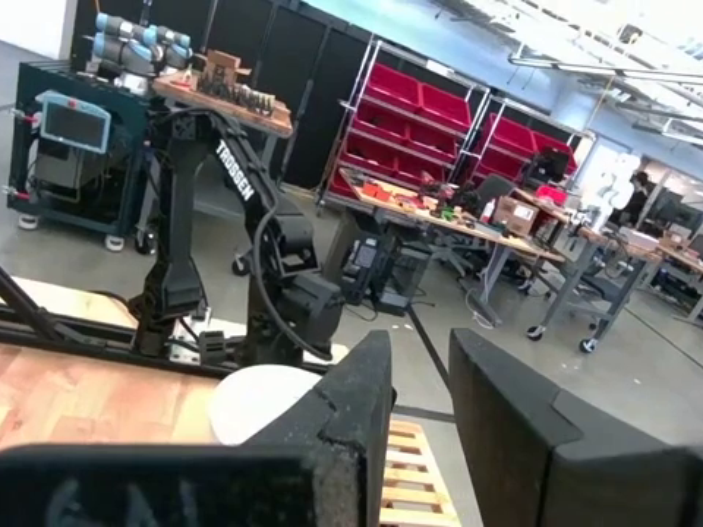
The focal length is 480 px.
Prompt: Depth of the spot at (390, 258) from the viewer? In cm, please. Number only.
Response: 323

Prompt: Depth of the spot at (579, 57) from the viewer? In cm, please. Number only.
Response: 508

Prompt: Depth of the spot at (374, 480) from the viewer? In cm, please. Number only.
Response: 7

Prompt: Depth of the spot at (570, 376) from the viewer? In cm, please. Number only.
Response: 328

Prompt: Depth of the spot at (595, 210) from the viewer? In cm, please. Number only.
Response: 331

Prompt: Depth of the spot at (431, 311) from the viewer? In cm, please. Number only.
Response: 352

